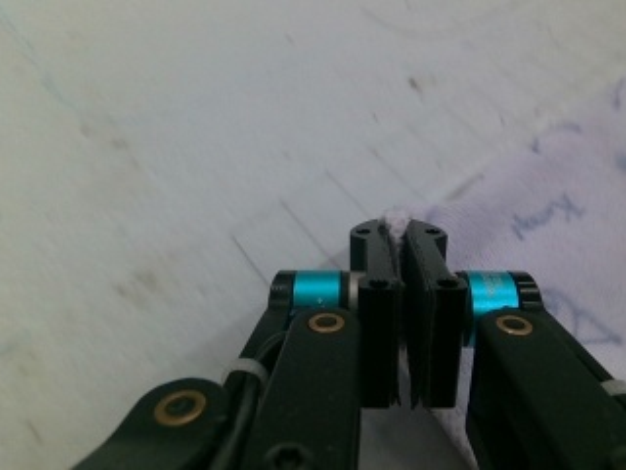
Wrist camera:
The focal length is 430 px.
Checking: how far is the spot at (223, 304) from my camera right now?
0.121 m
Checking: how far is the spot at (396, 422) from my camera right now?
0.105 m
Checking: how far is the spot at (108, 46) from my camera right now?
0.179 m
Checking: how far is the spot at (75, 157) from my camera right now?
0.148 m
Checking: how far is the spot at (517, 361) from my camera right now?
0.060 m
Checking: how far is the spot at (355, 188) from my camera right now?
0.144 m
